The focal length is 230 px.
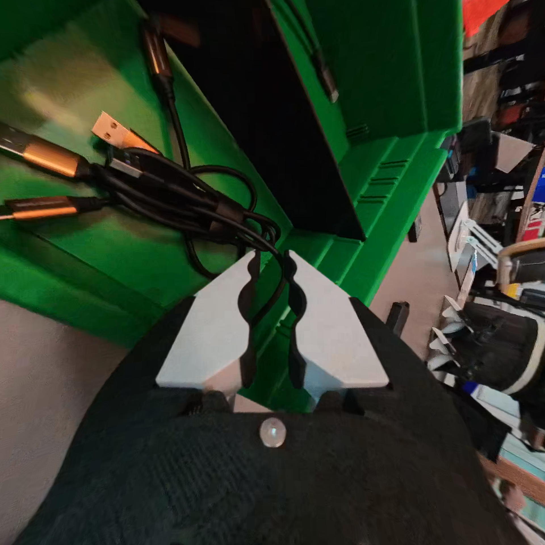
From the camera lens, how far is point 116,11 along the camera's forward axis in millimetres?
119

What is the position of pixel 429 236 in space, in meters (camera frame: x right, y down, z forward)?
(0.390, -0.089, 0.567)

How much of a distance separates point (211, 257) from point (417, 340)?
0.76 meters

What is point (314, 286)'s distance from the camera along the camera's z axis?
0.327 feet

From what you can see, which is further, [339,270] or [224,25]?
[339,270]

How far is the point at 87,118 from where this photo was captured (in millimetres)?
120

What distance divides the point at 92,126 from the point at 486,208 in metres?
6.64

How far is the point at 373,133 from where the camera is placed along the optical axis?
0.25 metres

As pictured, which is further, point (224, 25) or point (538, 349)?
point (538, 349)

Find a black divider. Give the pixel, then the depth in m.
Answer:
(280, 132), 0.142 m

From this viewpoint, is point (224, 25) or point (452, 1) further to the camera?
point (452, 1)

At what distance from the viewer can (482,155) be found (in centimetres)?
44.7

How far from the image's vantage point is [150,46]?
125 millimetres

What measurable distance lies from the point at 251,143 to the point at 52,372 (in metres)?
0.19

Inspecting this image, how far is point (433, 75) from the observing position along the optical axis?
0.615ft

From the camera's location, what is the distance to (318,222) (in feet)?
0.66

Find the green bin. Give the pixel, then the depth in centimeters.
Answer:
[73,295], 9.4 centimeters

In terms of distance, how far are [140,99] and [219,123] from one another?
0.05m

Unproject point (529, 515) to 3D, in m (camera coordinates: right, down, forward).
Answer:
(4.326, 4.092, 3.853)
